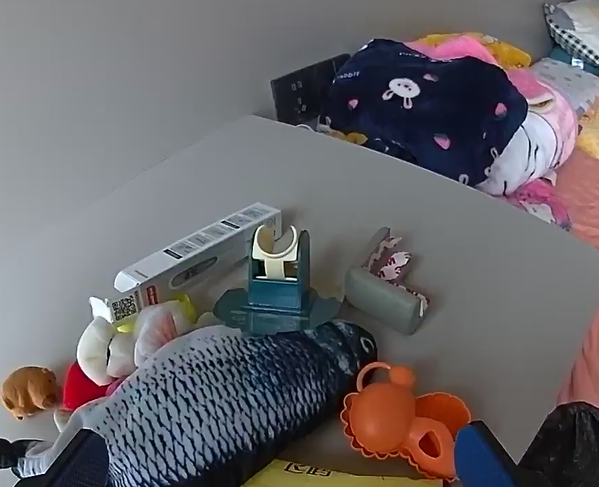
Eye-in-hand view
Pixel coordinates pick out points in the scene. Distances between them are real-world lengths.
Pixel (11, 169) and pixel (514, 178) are 28 inches apart.
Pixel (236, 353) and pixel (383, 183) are 10 inches apart.
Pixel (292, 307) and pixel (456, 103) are 15 inches apart.
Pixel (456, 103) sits 20 inches from the camera.
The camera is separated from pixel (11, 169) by 15 inches.
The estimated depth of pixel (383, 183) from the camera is 16 inches.
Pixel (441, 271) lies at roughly 12 inches from the camera.
